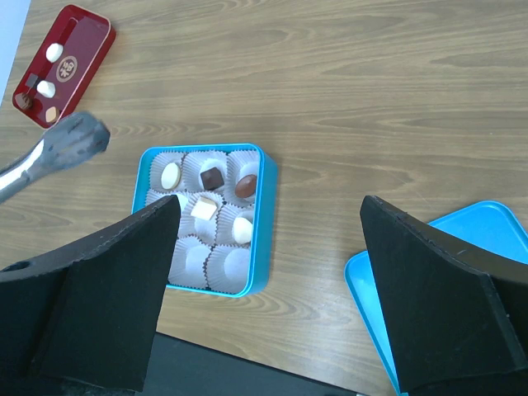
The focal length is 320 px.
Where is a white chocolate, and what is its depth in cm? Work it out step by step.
Location: (204, 209)
Edge pixels: (195, 204), (214, 214)
Apparent size = sqrt((214 - 195)**2 + (214 - 204)**2) = 21 px
Actual size ~ 2.8 cm
Distance from the camera = focal length * actual size / apparent size = 320 * 2.8 / 21 = 42.7 cm
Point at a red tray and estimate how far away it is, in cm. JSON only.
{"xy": [85, 33], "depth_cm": 63.6}
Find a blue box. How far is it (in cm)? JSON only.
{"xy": [266, 177], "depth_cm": 40.0}
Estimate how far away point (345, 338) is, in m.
0.369
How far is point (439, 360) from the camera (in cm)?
8.5
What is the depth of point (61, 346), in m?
0.072
